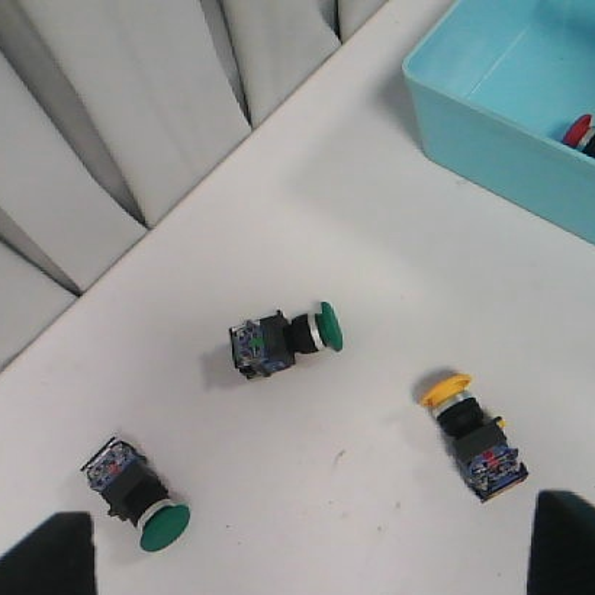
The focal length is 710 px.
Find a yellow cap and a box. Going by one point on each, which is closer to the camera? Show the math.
Yellow cap: at (449, 388), depth ≈ 46.4 cm
Box: at (507, 71), depth ≈ 57.8 cm
Compare the depths: 46.4 < 57.8
Closer to the camera: yellow cap
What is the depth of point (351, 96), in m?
0.60
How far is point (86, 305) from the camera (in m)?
0.57
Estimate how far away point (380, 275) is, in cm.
53.8
